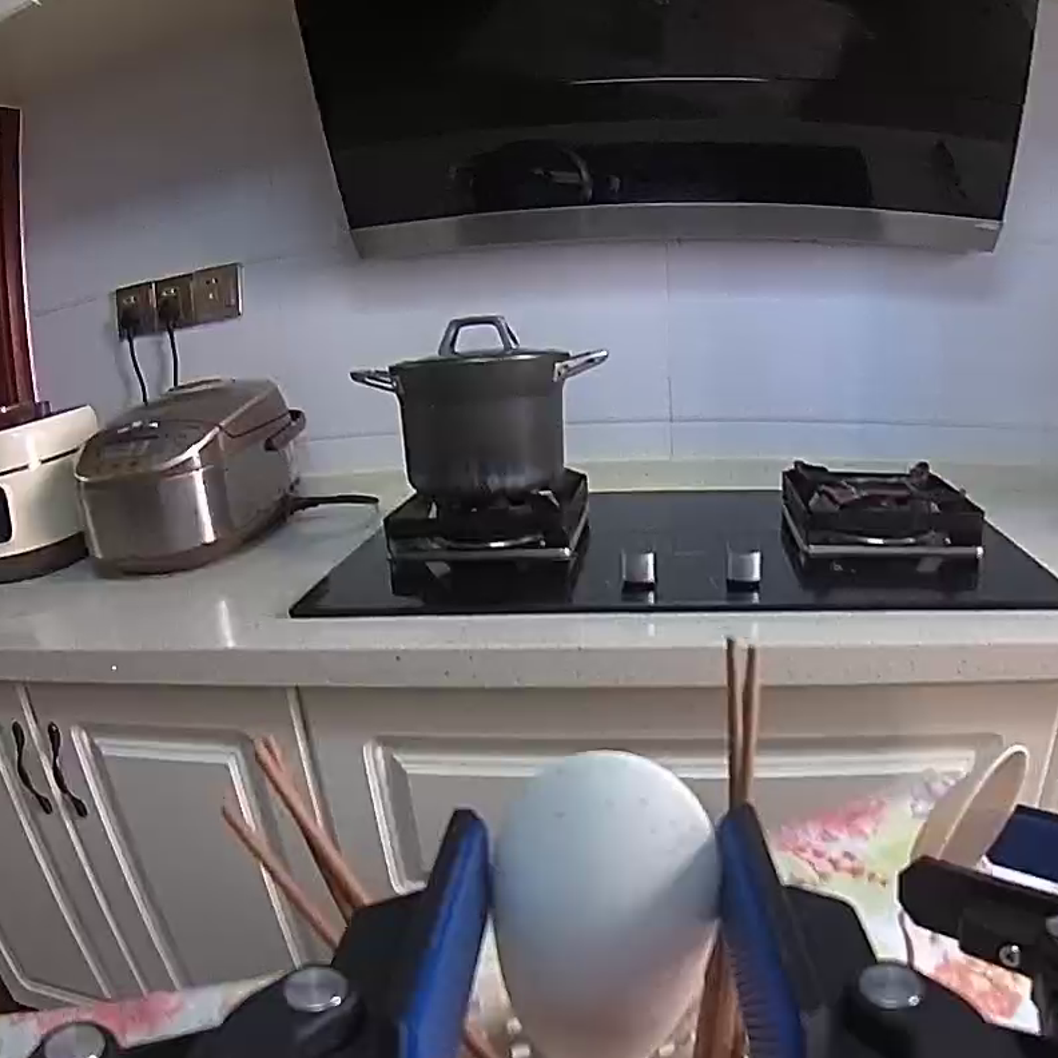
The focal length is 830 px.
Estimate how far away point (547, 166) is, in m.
0.944
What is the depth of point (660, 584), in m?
0.812
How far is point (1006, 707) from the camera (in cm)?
71.2
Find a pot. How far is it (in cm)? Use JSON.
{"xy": [485, 412], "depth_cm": 85.7}
